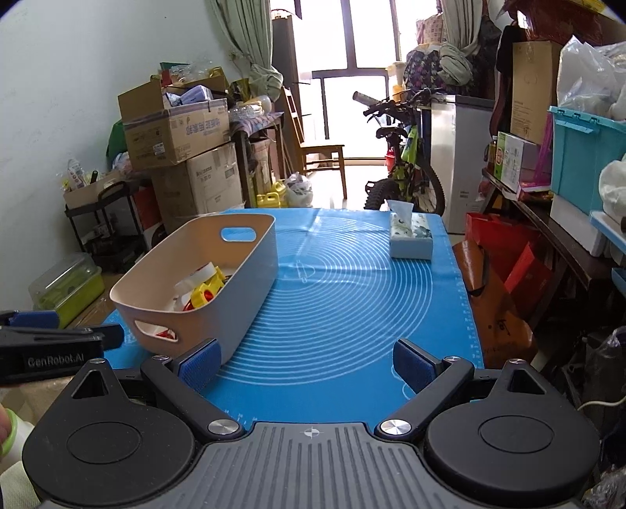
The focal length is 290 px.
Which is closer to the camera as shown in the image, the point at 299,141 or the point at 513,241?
the point at 513,241

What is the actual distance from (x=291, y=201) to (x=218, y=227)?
1511mm

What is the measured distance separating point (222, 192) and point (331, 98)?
2.288m

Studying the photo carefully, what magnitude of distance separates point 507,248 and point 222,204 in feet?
4.248

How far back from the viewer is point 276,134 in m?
2.014

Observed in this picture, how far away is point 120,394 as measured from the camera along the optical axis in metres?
0.062

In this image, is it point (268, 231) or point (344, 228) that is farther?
point (344, 228)

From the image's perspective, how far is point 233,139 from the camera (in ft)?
4.485

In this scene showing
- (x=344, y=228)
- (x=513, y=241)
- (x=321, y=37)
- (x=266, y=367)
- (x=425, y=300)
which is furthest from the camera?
(x=321, y=37)

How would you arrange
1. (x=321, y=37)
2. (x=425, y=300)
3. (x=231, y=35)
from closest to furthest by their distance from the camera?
(x=425, y=300)
(x=231, y=35)
(x=321, y=37)

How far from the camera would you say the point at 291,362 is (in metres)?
0.393

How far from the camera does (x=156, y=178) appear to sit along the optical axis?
1.145 metres

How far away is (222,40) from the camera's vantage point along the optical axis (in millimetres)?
1607

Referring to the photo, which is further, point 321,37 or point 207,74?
point 321,37

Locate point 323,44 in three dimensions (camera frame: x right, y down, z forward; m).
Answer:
(0.141, -2.518, 2.465)

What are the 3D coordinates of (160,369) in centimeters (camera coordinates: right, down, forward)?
(-4.8, 3.0, 8.2)

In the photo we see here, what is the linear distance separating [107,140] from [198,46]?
3.565ft

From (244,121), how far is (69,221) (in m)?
1.038

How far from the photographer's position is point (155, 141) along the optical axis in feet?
3.126

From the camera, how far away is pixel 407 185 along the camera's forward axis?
1103mm

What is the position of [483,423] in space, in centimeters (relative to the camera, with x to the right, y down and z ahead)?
(4.0, 3.4, 5.3)

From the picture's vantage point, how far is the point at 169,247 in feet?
1.678

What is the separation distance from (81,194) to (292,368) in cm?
118.0
